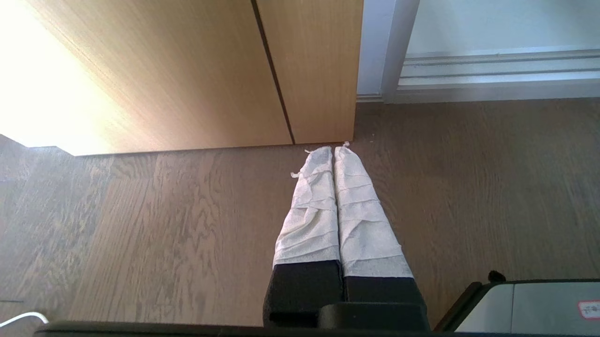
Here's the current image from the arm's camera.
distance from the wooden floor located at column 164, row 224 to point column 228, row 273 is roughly 220 millimeters
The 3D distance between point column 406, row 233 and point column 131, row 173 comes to 755 millimeters.
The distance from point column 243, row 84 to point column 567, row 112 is 845 millimeters.
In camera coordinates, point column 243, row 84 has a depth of 588 millimeters.
